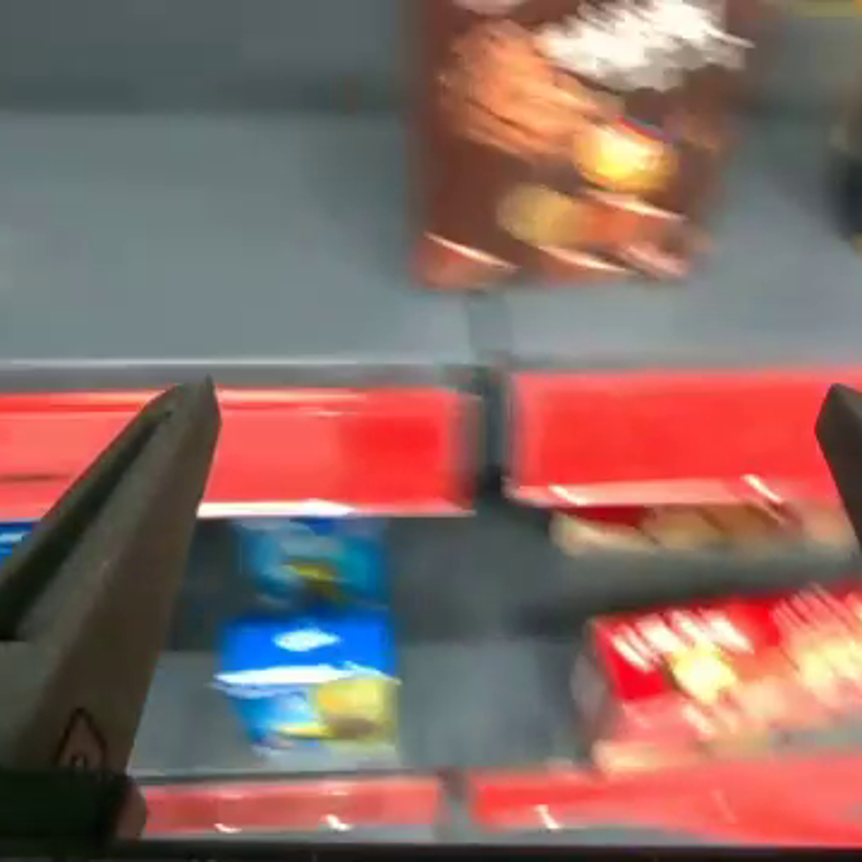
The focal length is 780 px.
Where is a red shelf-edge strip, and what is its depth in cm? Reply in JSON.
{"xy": [302, 458], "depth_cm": 24.7}
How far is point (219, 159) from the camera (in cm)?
30.3
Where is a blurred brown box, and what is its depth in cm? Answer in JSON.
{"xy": [580, 132], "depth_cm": 22.8}
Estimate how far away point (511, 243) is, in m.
0.251
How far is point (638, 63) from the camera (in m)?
0.215
